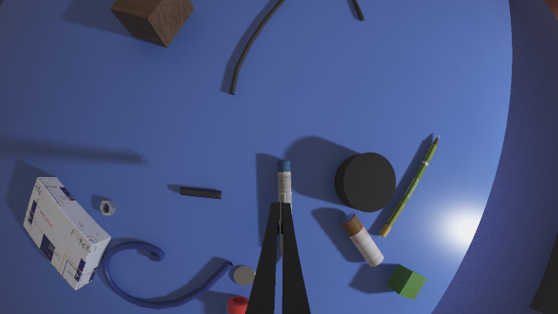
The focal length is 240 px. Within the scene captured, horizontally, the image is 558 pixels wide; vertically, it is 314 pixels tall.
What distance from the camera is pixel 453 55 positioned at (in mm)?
213

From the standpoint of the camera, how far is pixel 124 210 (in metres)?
0.171

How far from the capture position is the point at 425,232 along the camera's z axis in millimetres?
193

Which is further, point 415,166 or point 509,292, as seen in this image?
point 509,292

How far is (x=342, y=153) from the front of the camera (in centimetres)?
19.1

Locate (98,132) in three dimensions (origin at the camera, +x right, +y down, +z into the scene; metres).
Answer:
(-0.167, -0.023, 0.174)

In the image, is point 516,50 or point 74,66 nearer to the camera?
point 74,66

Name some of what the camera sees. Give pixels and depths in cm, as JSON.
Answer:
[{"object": "pen", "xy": [284, 187], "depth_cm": 17.5}, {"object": "block", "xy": [406, 282], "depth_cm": 16.4}, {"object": "cylinder", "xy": [365, 181], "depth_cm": 16.9}, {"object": "battery", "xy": [362, 239], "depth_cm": 17.2}, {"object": "coin", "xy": [244, 276], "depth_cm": 17.4}, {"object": "pencil", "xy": [409, 190], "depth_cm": 18.8}]

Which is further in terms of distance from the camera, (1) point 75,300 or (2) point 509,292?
(2) point 509,292

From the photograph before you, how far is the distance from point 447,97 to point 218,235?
265 mm

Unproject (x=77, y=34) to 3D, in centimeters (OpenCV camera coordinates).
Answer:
(-23.3, -14.2, 17.8)

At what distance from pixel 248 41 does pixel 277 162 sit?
0.110 meters

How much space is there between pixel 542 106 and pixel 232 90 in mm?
2388

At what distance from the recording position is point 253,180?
18.3 cm

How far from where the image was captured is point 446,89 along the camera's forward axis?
0.681ft

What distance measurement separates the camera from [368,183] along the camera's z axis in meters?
0.169

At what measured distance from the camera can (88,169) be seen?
0.171m

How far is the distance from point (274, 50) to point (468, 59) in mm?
248
